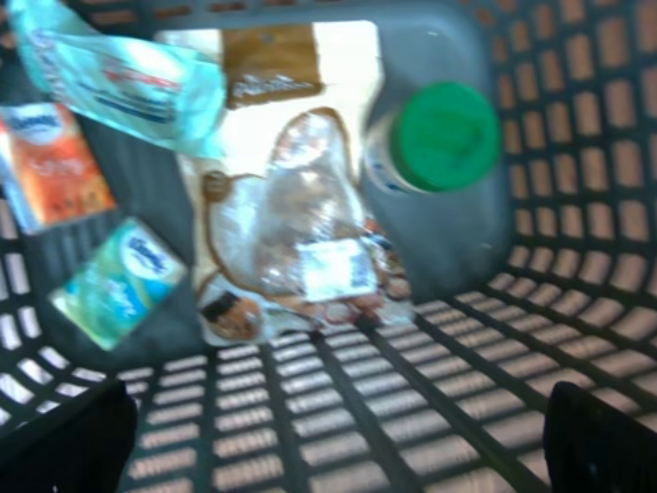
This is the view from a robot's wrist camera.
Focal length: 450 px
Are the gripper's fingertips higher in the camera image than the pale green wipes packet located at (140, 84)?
no
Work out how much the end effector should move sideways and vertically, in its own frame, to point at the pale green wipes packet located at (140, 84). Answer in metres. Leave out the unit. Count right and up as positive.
[-0.120, 0.041]
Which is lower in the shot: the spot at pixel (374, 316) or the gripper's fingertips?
the gripper's fingertips
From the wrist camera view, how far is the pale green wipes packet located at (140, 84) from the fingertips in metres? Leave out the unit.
0.265
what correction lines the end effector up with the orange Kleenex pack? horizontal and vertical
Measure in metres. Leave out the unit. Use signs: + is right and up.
[-0.184, 0.013]
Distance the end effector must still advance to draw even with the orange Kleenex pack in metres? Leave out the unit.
0.206
